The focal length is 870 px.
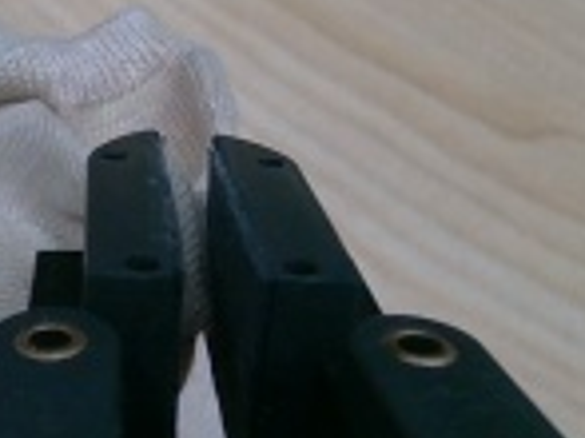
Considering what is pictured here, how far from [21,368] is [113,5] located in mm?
157

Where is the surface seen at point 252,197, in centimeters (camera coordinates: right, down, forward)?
(-0.4, -0.2, 8.8)

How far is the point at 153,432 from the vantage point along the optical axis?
0.244 feet

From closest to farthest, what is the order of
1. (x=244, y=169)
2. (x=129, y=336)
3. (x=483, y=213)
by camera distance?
1. (x=129, y=336)
2. (x=244, y=169)
3. (x=483, y=213)

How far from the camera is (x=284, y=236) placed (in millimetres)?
81

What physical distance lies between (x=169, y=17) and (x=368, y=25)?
0.165ft

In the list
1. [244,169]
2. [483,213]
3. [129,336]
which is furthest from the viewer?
[483,213]

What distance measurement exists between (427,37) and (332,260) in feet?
0.519

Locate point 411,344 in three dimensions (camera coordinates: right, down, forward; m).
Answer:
(0.009, 0.010, 0.073)

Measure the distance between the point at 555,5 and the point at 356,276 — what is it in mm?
191

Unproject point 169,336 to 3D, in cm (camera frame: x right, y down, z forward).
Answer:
(-1.1, 1.0, 7.4)

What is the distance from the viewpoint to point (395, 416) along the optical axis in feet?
0.209

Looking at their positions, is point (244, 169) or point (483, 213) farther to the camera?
point (483, 213)

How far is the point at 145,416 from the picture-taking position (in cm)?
7.4

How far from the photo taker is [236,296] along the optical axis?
0.083m

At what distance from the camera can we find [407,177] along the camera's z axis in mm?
197

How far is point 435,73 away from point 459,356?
15.5 centimetres

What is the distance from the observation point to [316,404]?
0.077 metres

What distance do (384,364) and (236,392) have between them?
0.057 ft

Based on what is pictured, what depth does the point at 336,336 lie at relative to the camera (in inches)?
2.98

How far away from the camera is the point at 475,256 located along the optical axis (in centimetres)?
18.8
